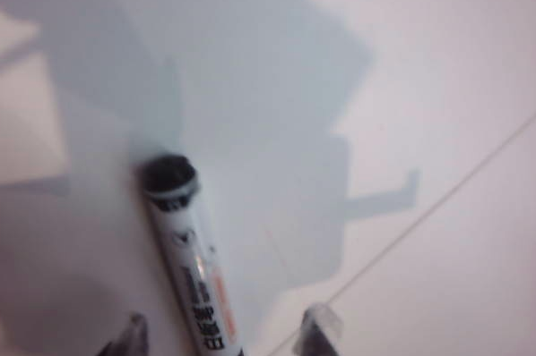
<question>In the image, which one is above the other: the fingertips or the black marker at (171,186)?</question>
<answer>the black marker at (171,186)</answer>
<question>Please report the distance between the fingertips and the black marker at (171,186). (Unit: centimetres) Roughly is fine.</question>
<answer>approx 4 cm</answer>
